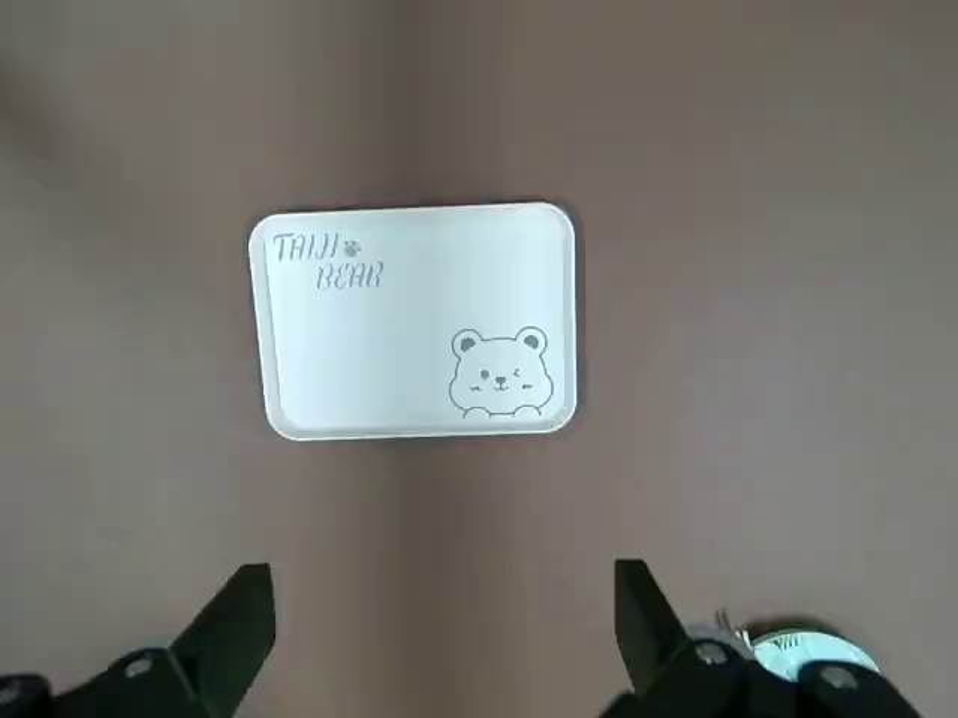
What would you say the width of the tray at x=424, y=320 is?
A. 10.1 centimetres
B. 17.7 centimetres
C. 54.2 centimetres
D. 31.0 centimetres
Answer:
D
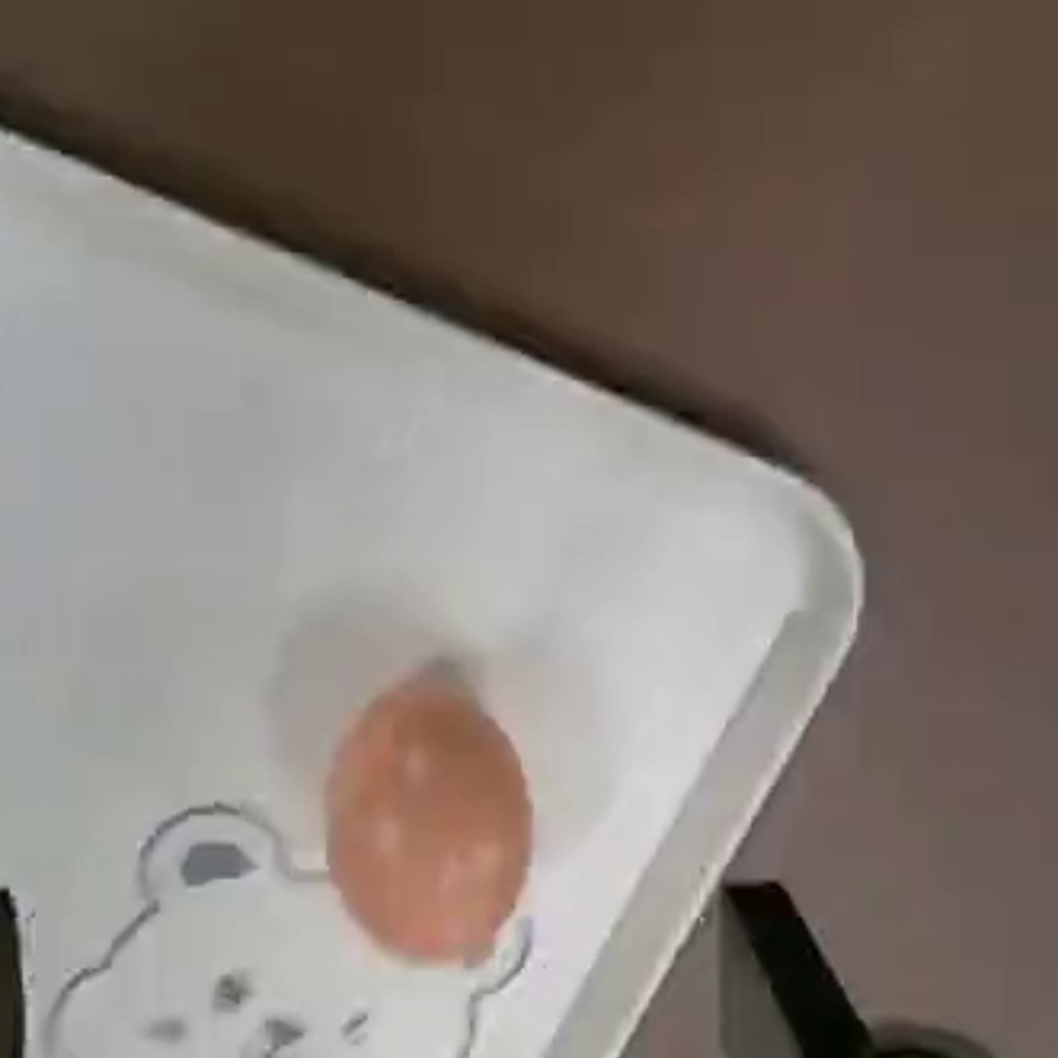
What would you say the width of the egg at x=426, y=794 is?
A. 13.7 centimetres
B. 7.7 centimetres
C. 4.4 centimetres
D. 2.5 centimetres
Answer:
C
